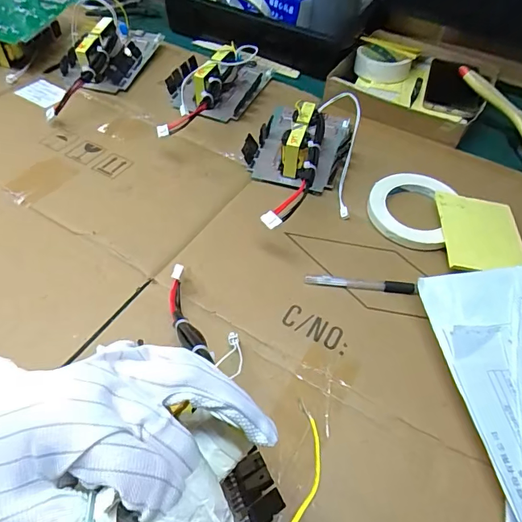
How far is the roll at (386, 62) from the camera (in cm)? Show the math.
Edges: (355, 57), (409, 73)
Actual size ~ 9.0 cm
Size in the image = sqrt((409 - 355)**2 + (73 - 57)**2) = 56 px
Focal length ~ 420 px
Depth = focal length * actual size / size in the image = 420 * 9.0 / 56 = 67.5 cm
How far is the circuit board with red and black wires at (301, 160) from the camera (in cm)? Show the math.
Edges: (344, 91), (344, 219)
Actual size ~ 16.5 cm
Size in the image = 219 - 91 = 128 px
Depth = focal length * actual size / size in the image = 420 * 16.5 / 128 = 54.1 cm
